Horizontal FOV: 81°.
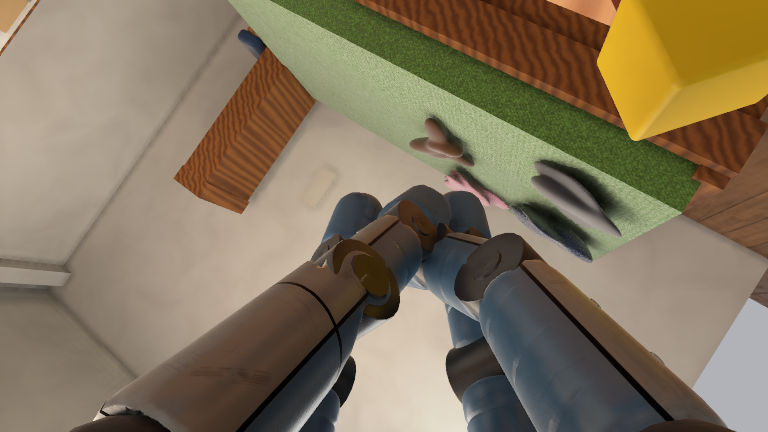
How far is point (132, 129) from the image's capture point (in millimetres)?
3329

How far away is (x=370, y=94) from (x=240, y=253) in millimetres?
1622

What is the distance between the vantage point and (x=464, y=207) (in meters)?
0.144

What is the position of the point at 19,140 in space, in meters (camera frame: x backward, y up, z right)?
(-2.730, 0.461, -2.224)

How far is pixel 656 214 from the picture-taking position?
1.368 meters

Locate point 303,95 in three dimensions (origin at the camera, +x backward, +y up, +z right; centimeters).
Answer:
(-294.5, 79.3, -53.0)

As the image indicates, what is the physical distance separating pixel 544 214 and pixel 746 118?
938 millimetres

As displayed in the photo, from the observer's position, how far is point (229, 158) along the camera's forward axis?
268.0 centimetres

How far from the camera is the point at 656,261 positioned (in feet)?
8.195

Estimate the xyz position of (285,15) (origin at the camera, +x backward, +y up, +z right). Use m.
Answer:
(-1.803, 0.808, -0.397)

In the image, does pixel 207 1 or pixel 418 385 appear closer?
pixel 418 385

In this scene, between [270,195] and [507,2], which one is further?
[270,195]

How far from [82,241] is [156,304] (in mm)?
878

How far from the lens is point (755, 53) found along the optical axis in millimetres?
99

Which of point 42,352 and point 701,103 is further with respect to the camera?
point 42,352

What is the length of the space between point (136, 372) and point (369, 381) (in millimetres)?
1688

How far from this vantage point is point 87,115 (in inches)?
117.85

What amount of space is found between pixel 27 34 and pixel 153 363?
7.076 feet

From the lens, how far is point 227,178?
276.3cm

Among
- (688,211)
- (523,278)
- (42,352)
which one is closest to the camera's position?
(523,278)

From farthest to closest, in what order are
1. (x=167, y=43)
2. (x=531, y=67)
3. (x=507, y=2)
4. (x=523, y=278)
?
1. (x=167, y=43)
2. (x=507, y=2)
3. (x=531, y=67)
4. (x=523, y=278)

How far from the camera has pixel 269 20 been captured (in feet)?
6.574

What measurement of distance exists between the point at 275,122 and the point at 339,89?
2.187 ft
